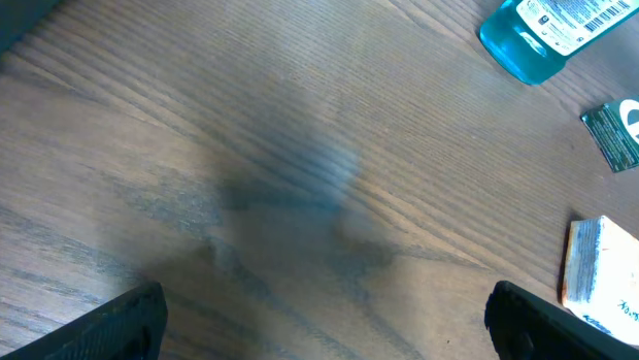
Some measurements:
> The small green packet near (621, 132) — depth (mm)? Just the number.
296
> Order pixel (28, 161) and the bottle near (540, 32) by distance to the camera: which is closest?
pixel (28, 161)
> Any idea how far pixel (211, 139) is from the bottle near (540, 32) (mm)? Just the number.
272
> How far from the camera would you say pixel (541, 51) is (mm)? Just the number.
275
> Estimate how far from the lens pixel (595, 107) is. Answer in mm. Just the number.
328
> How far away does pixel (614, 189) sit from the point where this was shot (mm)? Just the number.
295
